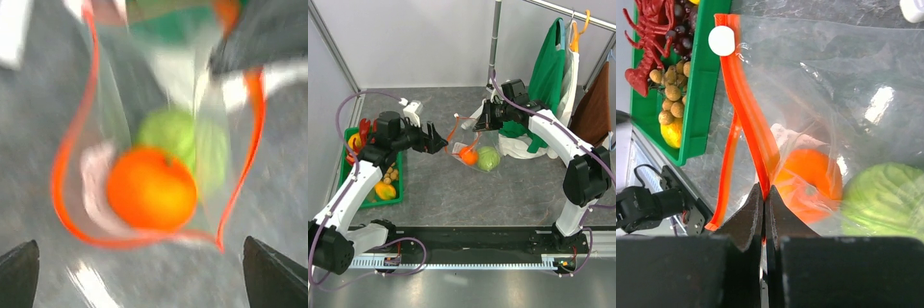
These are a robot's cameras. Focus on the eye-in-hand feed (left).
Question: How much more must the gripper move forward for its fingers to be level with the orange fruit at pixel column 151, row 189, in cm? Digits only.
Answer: 11.5

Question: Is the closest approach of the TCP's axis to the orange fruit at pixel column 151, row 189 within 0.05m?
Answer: No

